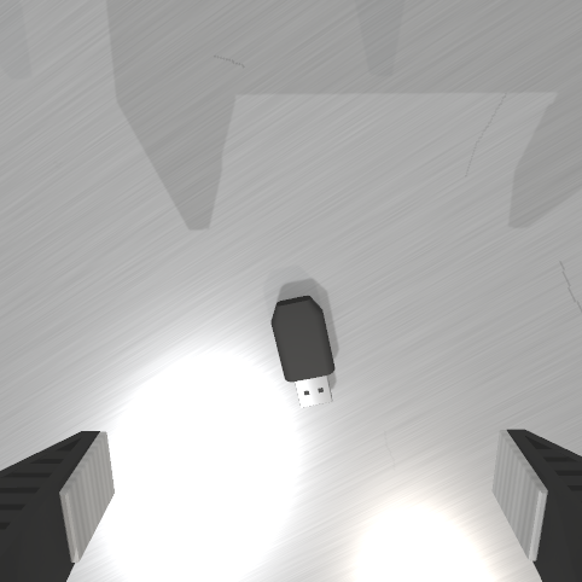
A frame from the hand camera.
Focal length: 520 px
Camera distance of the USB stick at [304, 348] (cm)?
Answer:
About 18.1 centimetres.
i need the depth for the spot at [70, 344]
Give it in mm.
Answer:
About 192 millimetres.
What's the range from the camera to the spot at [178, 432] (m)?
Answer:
About 0.203 metres.
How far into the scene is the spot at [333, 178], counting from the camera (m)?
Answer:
About 0.173 metres.
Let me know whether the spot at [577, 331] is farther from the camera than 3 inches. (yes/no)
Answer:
Yes.
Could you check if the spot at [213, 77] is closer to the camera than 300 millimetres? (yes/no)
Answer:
Yes.
